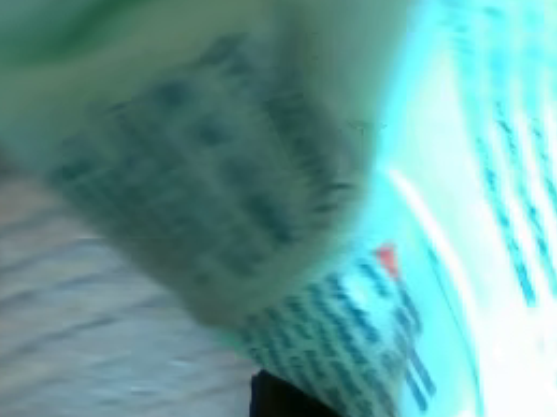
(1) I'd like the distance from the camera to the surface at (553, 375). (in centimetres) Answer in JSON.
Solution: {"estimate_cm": 9.7}
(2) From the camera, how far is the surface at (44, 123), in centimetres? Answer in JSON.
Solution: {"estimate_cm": 7.5}
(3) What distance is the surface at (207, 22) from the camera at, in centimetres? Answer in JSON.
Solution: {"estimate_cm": 7.3}
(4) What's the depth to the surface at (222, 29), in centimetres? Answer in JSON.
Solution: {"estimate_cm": 7.3}
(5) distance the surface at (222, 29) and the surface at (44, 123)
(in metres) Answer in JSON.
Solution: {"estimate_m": 0.022}
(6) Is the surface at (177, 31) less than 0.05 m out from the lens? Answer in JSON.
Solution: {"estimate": false}
